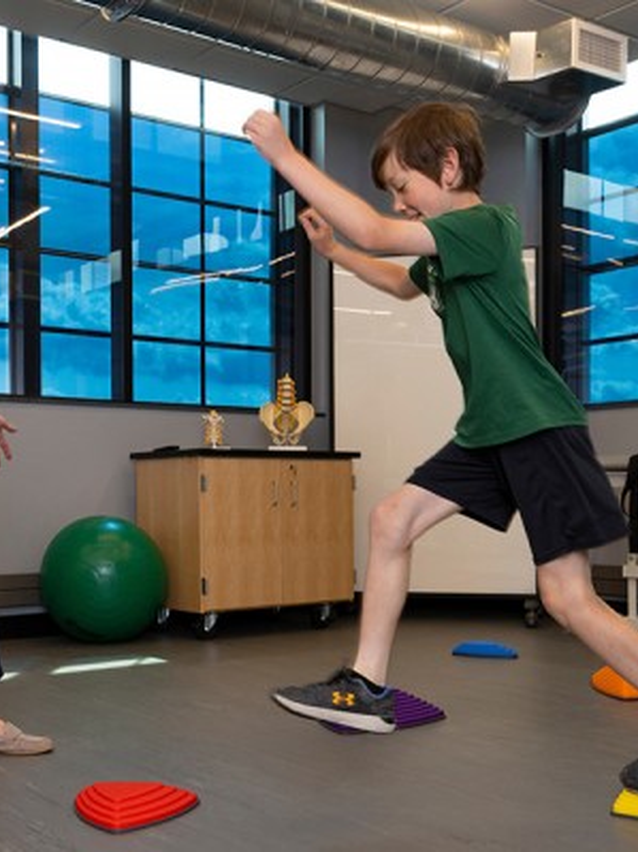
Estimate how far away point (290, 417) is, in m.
5.55
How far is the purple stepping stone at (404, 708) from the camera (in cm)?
298.0
